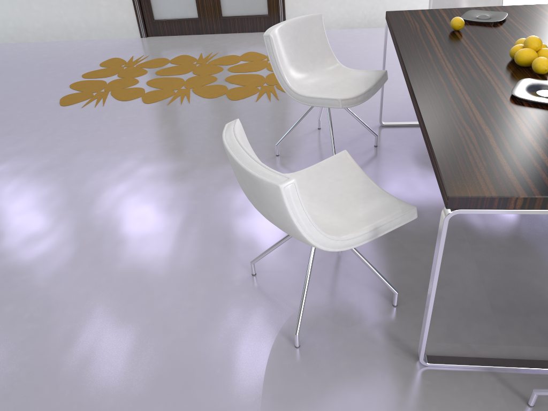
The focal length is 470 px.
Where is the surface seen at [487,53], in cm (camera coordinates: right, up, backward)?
(101, 72, -225)

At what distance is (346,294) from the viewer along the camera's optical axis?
6.95ft

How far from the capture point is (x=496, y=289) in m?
2.08

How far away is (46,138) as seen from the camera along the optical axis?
364 centimetres

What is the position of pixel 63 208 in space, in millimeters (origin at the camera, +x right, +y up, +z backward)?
(-1254, -21, -2833)

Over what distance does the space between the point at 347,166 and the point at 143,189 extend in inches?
56.8

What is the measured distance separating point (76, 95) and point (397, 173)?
3.02 metres

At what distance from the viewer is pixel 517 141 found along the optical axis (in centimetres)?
156

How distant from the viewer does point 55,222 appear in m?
2.73

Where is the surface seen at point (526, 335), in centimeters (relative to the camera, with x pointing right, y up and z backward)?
(100, -51, -187)

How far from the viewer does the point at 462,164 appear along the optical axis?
1.47m

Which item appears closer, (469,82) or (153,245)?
(469,82)

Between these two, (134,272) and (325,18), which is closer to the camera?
(134,272)

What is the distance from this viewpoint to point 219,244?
246 cm

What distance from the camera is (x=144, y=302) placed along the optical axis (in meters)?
2.17

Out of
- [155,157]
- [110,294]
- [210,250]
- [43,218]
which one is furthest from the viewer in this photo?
[155,157]

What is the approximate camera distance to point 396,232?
2443 millimetres

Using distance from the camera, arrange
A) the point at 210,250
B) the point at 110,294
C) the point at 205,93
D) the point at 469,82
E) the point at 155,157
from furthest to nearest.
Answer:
the point at 205,93 > the point at 155,157 > the point at 210,250 > the point at 110,294 > the point at 469,82

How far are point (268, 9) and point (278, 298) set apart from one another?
4.20 meters

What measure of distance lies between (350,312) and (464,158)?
854mm

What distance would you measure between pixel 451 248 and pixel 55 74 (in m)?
4.30

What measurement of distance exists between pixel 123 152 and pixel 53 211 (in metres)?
0.73

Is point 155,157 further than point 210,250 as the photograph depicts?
Yes
